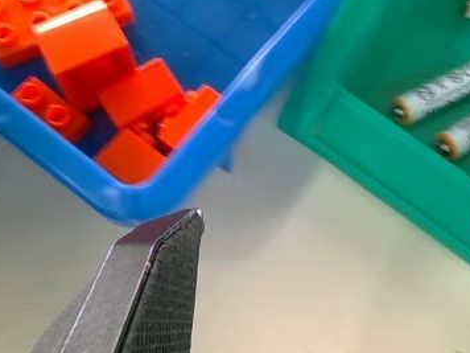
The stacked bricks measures 3 centimeters across.
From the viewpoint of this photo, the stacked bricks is 20 centimeters away.
